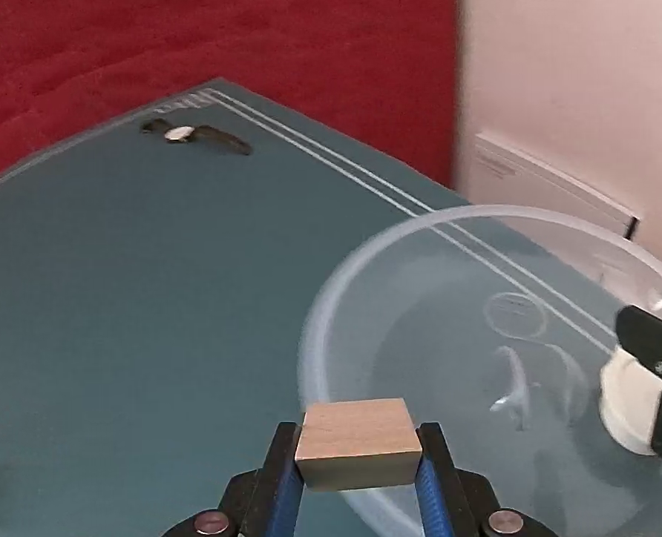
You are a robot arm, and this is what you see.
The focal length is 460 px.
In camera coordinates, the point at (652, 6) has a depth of 0.495 m.
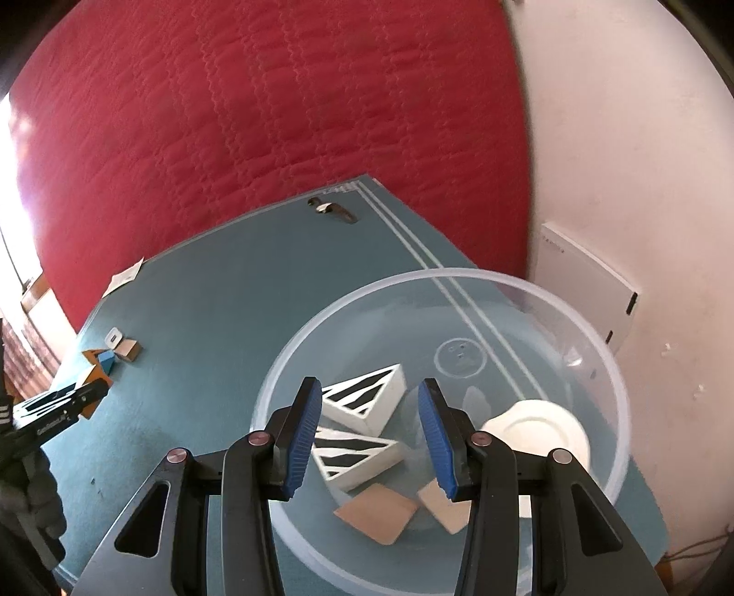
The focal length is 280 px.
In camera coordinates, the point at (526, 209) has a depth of 0.770 m.
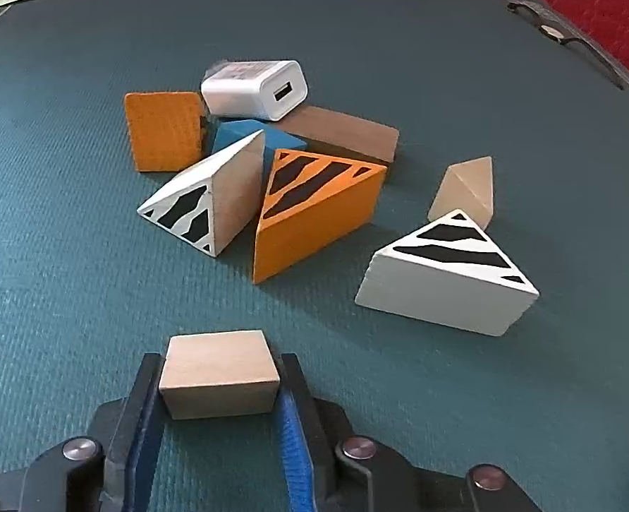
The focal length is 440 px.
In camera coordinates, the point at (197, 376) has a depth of 0.104 m.
